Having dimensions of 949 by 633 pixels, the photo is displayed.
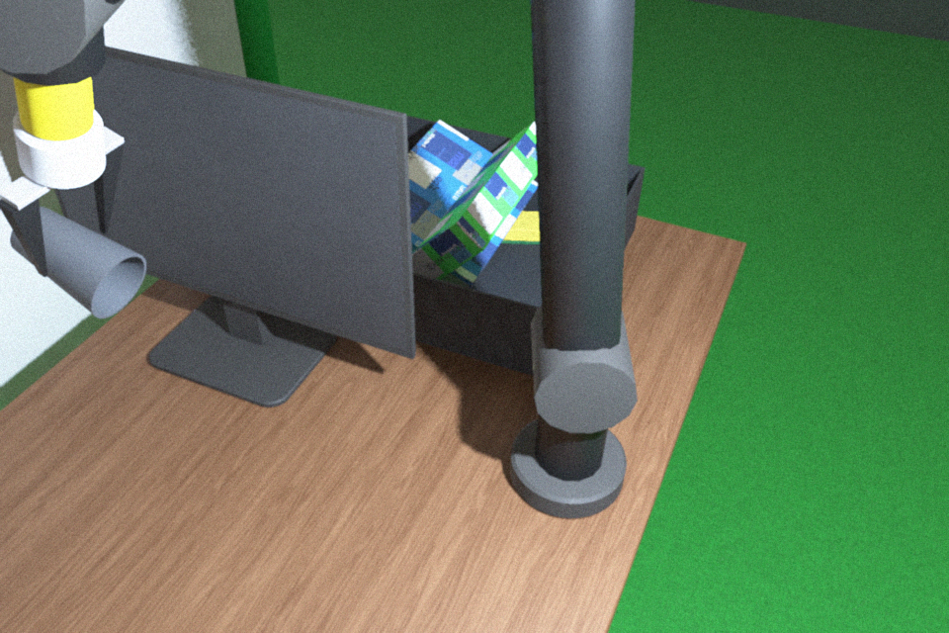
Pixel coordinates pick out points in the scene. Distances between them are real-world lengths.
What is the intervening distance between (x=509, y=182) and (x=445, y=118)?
211.3 cm

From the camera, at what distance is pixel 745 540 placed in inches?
72.28

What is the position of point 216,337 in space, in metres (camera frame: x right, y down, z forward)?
(-0.363, 0.030, 1.199)

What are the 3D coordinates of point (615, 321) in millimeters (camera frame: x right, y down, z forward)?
(140, 5, 846)

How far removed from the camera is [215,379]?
113.7 centimetres

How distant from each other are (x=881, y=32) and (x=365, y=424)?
3.82 m

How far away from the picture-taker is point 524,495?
997 mm

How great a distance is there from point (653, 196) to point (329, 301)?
6.608 feet

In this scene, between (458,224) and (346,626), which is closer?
(346,626)

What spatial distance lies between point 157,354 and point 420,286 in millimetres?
377

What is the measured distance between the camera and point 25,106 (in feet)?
2.19

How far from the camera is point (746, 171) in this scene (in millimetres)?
3000

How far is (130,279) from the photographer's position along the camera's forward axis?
2.835 feet

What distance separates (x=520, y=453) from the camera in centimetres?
101.6

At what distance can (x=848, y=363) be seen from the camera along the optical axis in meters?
2.26

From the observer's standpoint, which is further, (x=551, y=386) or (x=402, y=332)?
(x=402, y=332)

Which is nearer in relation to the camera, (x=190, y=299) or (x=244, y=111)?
(x=244, y=111)

